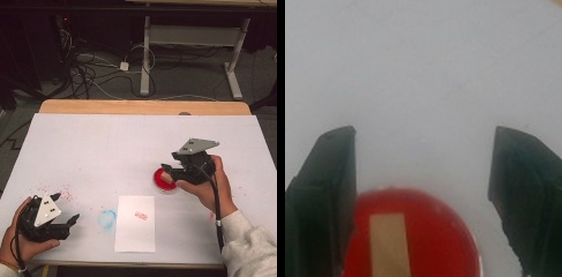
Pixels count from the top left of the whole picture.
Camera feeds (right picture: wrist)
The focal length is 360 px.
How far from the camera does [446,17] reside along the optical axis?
305 mm

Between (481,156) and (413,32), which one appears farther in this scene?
(413,32)

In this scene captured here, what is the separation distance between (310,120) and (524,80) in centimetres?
15.7

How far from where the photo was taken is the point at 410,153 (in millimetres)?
220

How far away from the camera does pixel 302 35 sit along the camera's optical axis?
266mm

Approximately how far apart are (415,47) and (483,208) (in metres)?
0.136

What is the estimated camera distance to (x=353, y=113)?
0.758ft

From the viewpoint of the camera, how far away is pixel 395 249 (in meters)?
0.147

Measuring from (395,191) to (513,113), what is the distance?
110 mm

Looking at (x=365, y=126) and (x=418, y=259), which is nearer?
(x=418, y=259)

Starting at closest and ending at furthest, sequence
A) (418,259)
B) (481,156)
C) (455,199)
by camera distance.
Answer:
(418,259)
(455,199)
(481,156)

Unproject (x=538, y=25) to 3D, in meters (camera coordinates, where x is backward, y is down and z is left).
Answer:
(-0.318, -0.096, -0.097)

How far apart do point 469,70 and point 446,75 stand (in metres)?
0.019

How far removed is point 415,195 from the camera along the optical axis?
0.188 metres

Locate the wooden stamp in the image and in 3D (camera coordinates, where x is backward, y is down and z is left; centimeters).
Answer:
[391,261], at (-14.4, 5.0, 1.3)

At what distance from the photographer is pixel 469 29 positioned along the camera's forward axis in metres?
0.301

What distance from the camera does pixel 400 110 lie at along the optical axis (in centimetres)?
23.8

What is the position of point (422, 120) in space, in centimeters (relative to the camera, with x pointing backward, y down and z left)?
(-23.7, -1.2, 0.1)
